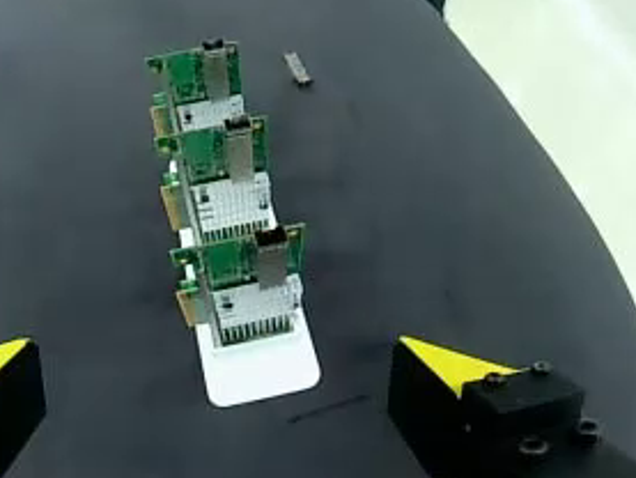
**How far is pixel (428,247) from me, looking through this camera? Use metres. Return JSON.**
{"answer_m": 0.398}

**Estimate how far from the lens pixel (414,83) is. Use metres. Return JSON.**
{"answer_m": 0.500}

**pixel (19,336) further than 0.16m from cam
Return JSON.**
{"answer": true}

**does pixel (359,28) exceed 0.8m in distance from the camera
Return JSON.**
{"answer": false}

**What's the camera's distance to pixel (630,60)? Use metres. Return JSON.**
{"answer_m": 1.870}

